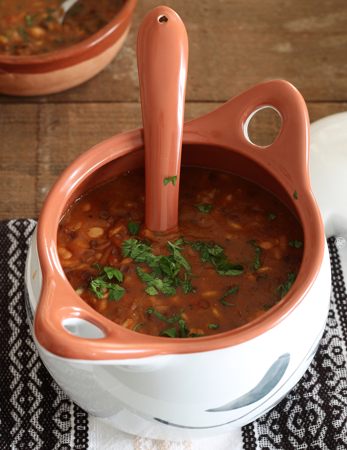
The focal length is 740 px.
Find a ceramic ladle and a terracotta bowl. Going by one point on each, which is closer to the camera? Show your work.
Ceramic ladle: at (162, 112), depth ≈ 58.7 cm
Terracotta bowl: at (187, 363), depth ≈ 50.5 cm
Comparison: 50.5 < 58.7
Closer to the camera: terracotta bowl
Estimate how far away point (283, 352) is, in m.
0.53
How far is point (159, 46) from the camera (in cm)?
57.2
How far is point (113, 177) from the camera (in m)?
0.65
